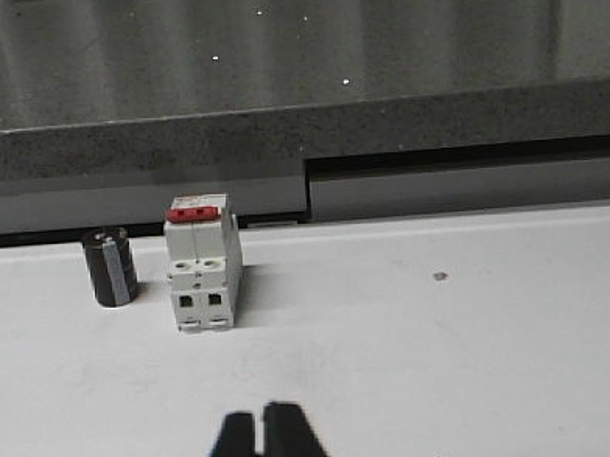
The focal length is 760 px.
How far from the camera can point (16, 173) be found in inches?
22.05

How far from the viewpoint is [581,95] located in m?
0.528

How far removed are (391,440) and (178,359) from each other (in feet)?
0.452

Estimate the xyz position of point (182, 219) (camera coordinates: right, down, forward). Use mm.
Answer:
(-72, -5, 449)

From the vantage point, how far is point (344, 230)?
56.7 centimetres

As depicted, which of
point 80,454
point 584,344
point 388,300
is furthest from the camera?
point 388,300

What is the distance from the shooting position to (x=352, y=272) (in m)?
0.511

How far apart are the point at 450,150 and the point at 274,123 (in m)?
0.134

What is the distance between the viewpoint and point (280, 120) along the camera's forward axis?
21.13 inches

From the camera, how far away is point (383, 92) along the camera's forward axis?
21.39 inches

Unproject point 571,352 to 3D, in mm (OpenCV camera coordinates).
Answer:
(142, 66, 418)

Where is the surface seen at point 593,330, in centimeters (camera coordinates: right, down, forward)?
(15.8, 5.6, 43.4)

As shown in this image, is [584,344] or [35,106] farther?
[35,106]

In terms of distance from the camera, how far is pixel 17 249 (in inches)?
23.06

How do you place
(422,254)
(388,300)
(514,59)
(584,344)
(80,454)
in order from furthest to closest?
(514,59), (422,254), (388,300), (584,344), (80,454)

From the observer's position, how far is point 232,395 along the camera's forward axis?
1.331 feet

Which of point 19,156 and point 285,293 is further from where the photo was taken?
point 19,156

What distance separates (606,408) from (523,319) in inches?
3.20

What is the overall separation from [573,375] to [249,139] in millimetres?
265

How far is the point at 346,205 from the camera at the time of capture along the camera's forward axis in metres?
0.584

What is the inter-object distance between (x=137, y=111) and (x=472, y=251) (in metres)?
0.256

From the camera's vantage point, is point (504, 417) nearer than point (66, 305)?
Yes

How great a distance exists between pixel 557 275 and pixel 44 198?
14.74 inches
